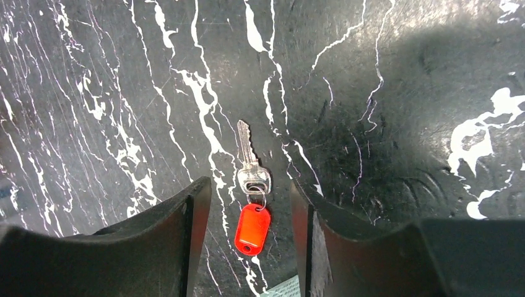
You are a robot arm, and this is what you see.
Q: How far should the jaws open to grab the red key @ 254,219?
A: About 0.9 in, judging by the image.
